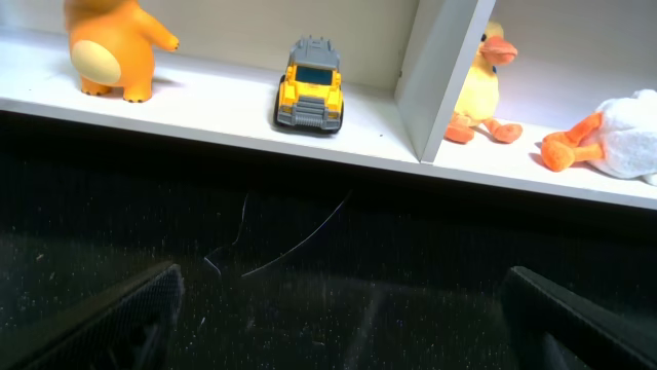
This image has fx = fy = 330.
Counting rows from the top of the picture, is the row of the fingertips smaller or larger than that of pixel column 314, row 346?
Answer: The row number is smaller for the fingertips.
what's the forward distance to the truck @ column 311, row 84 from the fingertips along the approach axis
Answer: 0.246 metres from the fingertips.
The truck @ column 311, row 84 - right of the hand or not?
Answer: No
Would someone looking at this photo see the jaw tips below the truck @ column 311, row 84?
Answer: Yes.
